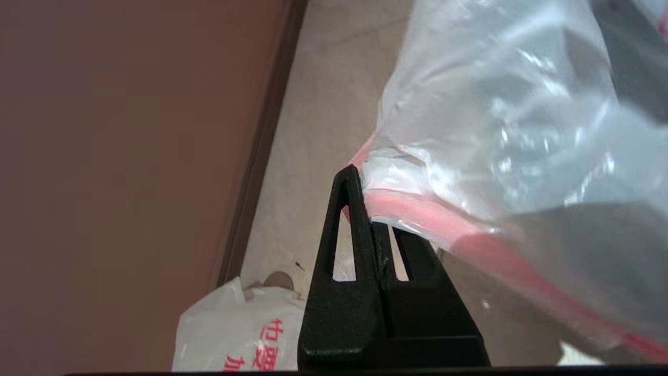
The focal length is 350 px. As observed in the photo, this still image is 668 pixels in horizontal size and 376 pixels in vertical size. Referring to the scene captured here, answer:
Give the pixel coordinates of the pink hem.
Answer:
[417, 208]

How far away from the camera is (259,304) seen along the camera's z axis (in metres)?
0.343

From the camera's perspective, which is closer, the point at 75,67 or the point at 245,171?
the point at 75,67

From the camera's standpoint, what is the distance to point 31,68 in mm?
319

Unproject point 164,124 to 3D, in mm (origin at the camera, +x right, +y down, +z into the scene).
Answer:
(-209, -78, 427)

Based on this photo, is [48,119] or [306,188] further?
[306,188]

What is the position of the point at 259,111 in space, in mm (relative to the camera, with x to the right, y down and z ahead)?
(-120, -124, 562)

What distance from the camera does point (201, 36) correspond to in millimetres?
481

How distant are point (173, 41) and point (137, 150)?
6.04 inches

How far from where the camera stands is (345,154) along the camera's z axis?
1.493 ft

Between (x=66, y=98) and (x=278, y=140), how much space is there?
284 mm

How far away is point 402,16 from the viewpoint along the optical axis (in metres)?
0.491

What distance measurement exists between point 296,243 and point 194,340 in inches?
6.28

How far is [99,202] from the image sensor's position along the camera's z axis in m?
0.361

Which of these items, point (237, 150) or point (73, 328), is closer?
point (73, 328)

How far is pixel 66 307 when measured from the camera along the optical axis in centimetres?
33.0

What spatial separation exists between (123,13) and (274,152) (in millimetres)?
263

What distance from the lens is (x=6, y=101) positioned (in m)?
0.303
